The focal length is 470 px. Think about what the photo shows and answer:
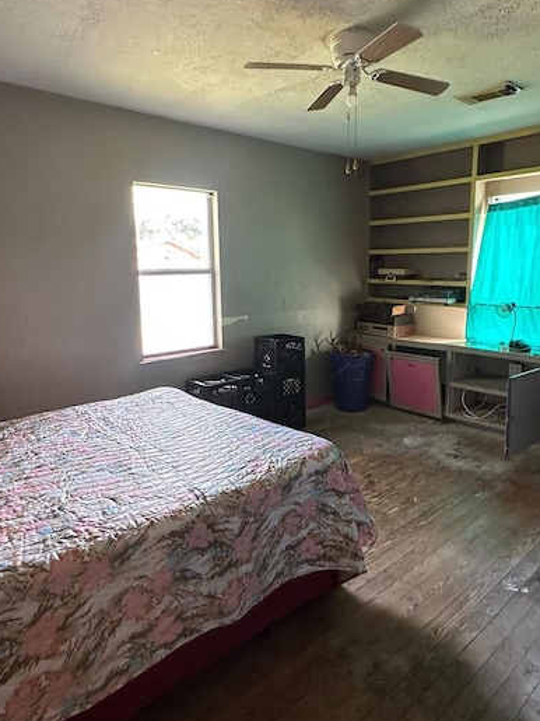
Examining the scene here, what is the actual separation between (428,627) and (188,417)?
1.54 m

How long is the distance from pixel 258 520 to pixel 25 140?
110 inches

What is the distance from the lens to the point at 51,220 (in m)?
3.20

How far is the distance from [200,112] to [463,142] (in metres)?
2.55

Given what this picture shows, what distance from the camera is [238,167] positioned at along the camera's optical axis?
13.4ft

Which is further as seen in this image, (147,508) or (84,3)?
(84,3)

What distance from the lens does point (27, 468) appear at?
210cm

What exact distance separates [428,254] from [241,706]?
4.34m

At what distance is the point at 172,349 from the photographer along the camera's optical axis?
4.04 metres

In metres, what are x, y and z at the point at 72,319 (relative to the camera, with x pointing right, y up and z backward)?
(-1.38, 0.30, -3.39)

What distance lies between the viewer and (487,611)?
2.09 m

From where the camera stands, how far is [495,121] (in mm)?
3664

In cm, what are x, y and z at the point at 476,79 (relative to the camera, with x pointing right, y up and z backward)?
(128, 175, -275)

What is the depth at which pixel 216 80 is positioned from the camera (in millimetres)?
2814

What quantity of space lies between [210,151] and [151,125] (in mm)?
527

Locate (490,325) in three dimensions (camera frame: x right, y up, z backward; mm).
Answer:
(2114, 350, -4333)

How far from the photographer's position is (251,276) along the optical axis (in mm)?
4322

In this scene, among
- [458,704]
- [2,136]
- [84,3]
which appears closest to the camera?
[458,704]

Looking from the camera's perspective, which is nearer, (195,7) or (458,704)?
(458,704)

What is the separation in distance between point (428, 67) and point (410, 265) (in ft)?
8.84

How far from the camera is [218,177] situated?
397cm

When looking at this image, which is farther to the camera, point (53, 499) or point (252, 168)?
point (252, 168)

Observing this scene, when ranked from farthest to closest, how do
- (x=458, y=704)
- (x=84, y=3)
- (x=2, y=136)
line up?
(x=2, y=136) > (x=84, y=3) > (x=458, y=704)
